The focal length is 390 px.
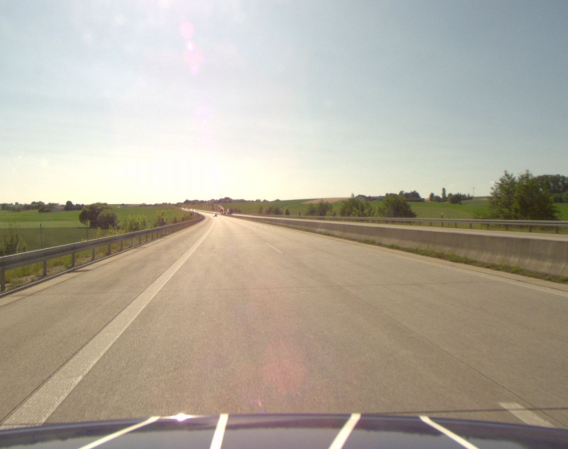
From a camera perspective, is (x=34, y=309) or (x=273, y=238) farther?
(x=273, y=238)

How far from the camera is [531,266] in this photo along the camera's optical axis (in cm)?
981

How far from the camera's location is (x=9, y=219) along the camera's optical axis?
20705mm

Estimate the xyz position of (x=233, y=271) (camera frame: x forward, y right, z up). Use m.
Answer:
(11.04, -1.52, -1.34)

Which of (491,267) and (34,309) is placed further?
(491,267)

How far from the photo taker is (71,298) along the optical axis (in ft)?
24.8

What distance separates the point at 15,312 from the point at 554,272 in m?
10.8

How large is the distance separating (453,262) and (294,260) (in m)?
4.55

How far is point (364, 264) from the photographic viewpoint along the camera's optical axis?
482 inches

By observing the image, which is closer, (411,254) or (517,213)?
(411,254)

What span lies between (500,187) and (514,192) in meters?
1.31

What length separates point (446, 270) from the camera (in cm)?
1098

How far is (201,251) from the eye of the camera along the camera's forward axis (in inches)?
672

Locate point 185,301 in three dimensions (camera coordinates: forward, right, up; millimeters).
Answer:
(7343, -1958, -1483)

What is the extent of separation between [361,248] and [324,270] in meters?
6.73

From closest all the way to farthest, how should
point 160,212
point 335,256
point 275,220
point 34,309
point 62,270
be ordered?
point 34,309 < point 62,270 < point 335,256 < point 275,220 < point 160,212

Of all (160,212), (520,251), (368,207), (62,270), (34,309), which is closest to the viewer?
(34,309)

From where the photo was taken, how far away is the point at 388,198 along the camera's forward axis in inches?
2424

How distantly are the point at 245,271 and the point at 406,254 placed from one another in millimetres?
6544

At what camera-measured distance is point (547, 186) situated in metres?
35.9

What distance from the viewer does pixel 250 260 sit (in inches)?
529

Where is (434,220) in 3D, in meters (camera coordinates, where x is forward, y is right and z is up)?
(39.23, 13.61, 0.43)

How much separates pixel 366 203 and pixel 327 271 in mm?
63930
